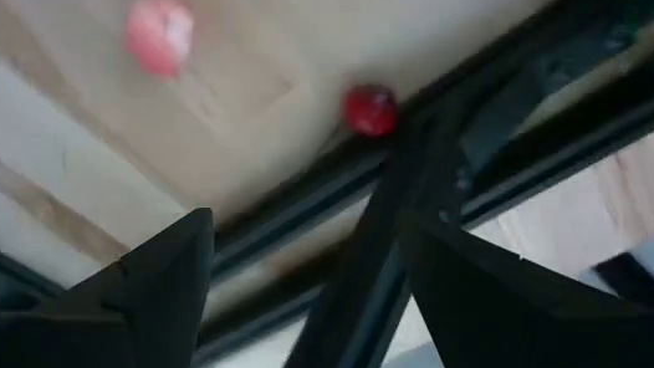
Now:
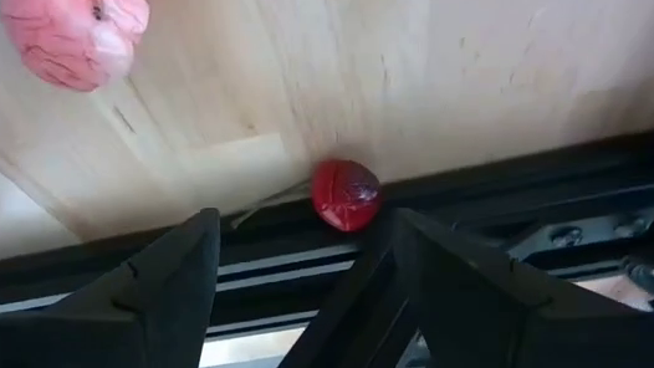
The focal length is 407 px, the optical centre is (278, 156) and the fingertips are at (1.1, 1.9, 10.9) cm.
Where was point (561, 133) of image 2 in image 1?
[525, 0]
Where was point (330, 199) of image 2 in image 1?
[361, 116]
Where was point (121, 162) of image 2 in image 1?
[209, 143]
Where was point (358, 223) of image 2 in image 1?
[386, 124]
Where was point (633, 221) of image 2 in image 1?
[611, 34]
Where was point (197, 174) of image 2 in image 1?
[262, 137]
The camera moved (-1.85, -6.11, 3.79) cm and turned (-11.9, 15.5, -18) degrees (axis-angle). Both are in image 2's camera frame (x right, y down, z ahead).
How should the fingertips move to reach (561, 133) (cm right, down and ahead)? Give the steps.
In image 1: (525, 0)
Lens distortion: small
Without the rotation = (525, 0) rotated by (11.9, -15.5, 18) degrees = (452, -10)
Parallax in y = -10 − 133 = -143 px
Pixels from centre = -10 − 156 = -166 px
Depth = (focal length × move down − pixels from centre × move ahead) ÷ parallax = (407 × (-6.11) − (-166) × 3.79) ÷ (-143) = (-2486.77 − (-629.14)) ÷ (-143) = -1857.63 ÷ (-143) = 13.0 cm
Right of the camera ≈ 9.2 cm
Down from the camera ≈ -0.7 cm
Offset = (right, down, depth) − fingertips = (9.2, -0.7, 13.0) − (1.1, 1.9, 10.9) = (8.1, -2.6, 2.1) cm
Between the fingers? no
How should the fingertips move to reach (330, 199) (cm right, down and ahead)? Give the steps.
In image 1: (361, 116)
Lens distortion: small
Without the rotation = (361, 116) rotated by (11.9, -15.5, 18) degrees = (274, 42)
Parallax in y = 42 − 199 = -157 px
Pixels from centre = 42 − 156 = -114 px
Depth = (focal length × move down − pixels from centre × move ahead) ÷ parallax = (407 × (-6.11) − (-114) × 3.79) ÷ (-157) = (-2486.77 − (-432.06)) ÷ (-157) = -2054.71 ÷ (-157) = 13.1 cm
Right of the camera = (x − centre x) × depth ÷ focal length = (330 − 278) × 13.1 ÷ 407 = 1.7 cm
Down from the camera = (y − centre y) × depth ÷ focal length = (199 − 156) × 13.1 ÷ 407 = 1.4 cm
Offset = (right, down, depth) − fingertips = (1.7, 1.4, 13.1) − (1.1, 1.9, 10.9) = (0.6, -0.5, 2.2) cm
Between the fingers? no
